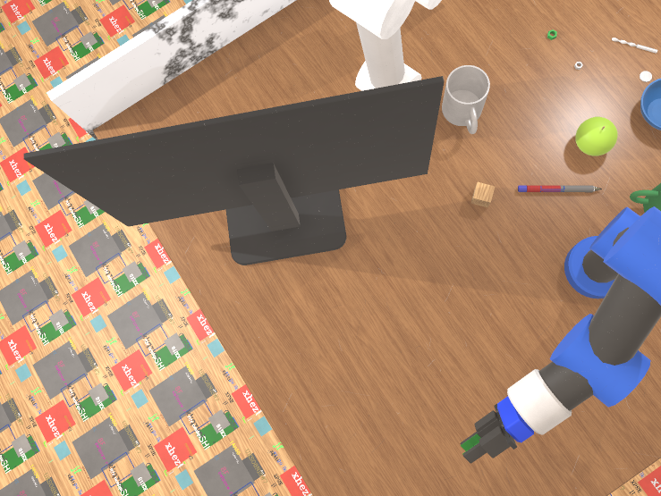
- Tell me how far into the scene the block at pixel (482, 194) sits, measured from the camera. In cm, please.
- Approx. 113.6 cm
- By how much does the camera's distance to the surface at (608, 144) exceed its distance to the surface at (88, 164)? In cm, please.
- Approx. 28.2 cm
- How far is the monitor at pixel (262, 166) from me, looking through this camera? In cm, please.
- Approx. 92.0 cm
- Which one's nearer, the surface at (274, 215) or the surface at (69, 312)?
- The surface at (274, 215)
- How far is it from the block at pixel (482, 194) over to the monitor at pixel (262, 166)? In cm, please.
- Approx. 43.4 cm
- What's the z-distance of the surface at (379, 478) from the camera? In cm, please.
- Approx. 107.2 cm
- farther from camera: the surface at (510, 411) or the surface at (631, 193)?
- The surface at (631, 193)
